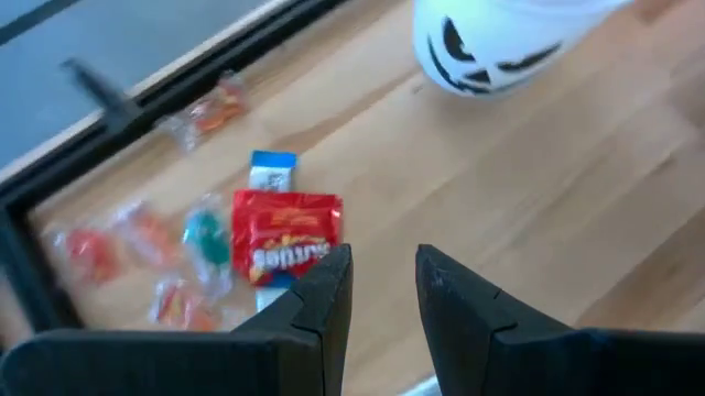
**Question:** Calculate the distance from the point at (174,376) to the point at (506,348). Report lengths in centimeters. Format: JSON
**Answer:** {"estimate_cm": 4.7}

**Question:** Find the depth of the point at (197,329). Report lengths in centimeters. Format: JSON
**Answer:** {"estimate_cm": 26.0}

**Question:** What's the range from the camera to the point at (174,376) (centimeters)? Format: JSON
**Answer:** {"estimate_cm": 3.4}

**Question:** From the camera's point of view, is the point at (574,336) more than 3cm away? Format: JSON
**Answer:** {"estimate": true}

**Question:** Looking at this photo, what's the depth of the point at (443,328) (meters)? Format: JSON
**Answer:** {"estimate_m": 0.081}

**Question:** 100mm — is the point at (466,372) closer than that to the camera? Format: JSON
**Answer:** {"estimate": true}

